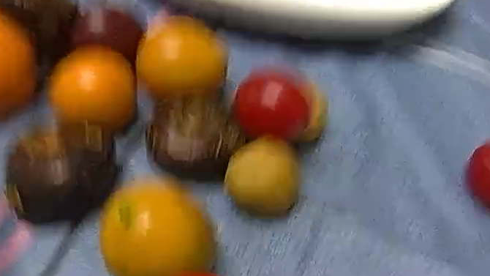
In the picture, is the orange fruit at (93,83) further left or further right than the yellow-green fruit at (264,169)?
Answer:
left
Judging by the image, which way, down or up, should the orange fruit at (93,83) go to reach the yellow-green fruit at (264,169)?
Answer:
down
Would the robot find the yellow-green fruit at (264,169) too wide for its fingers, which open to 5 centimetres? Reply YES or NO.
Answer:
NO
